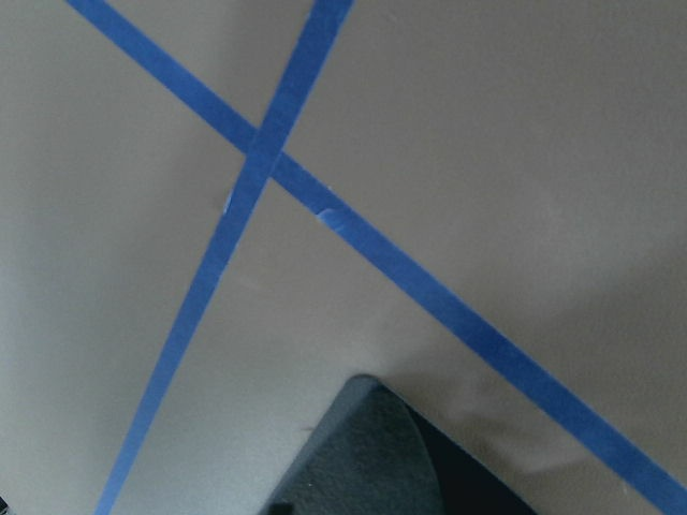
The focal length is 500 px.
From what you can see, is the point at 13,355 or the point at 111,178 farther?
the point at 13,355

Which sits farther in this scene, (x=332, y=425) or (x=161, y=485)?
(x=161, y=485)

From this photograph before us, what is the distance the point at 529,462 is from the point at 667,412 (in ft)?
0.14

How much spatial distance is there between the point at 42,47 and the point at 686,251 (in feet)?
0.74

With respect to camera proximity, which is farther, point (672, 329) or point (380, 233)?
point (380, 233)

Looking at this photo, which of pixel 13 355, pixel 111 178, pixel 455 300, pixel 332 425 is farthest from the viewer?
pixel 13 355

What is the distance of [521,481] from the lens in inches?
5.90

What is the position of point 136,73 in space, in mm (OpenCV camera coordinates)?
(-72, -63, 171)

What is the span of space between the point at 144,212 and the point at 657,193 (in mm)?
170

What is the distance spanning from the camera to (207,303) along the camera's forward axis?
193 mm

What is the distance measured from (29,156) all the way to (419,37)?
0.19 metres

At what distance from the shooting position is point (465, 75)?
0.12 meters

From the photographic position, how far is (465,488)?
152 mm

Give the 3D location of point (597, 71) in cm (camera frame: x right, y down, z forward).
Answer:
(5.4, -3.9, 10.5)

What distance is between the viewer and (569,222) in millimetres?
118

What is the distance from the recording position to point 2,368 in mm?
308

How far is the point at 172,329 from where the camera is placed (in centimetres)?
20.9

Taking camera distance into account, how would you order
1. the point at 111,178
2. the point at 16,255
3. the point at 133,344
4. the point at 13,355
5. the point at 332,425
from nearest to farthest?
the point at 332,425 < the point at 111,178 < the point at 133,344 < the point at 16,255 < the point at 13,355

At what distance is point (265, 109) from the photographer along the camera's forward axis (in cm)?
15.1

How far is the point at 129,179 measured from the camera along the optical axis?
19.1 centimetres

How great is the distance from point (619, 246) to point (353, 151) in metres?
0.07

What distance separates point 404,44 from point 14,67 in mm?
174

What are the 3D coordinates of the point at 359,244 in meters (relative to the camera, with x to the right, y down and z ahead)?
(0.005, -0.004, 0.150)
